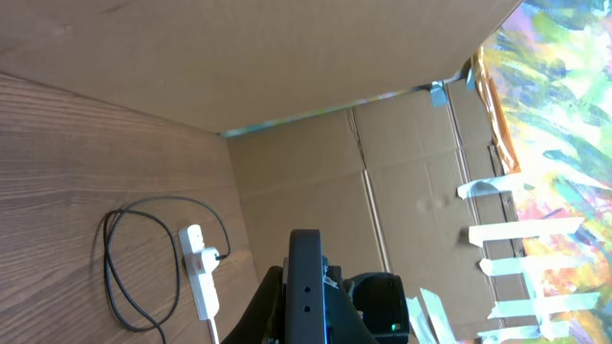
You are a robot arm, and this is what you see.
What's farther from the viewpoint: the point at <376, 109> or the point at <139, 289>?
I'd go with the point at <376, 109>.

I'd like the distance from the camera to the point at <523, 91>. (in cm)
The camera is 94.8 cm from the point at <523, 91>.

closer to camera: the point at <38, 258> or the point at <477, 203>?
Looks like the point at <38, 258>.

How far is the point at <38, 258> located from the point at <523, 91>? (in cm)
Looks like 120.2 cm.

please estimate depth for the point at <512, 59>
(in cm)
Roughly 95.2 cm.

What's the camera's distance to the point at <236, 188>? (in cm)
About 106.0 cm.

Kindly provide the distance between the point at <512, 59> and the point at <477, 203>. (in cm)
About 45.6 cm, straight-line.

